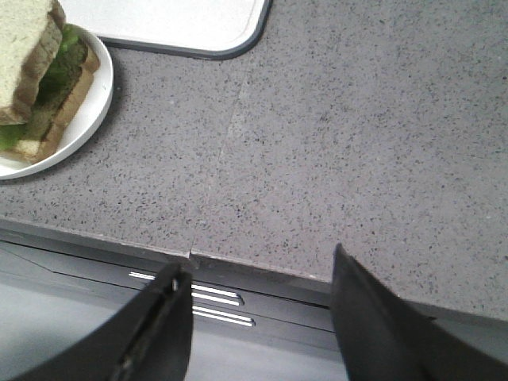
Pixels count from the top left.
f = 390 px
**Question:** The gripper tips — how far from the bread @ <30, 37>, in cm?
**Answer:** 31.5

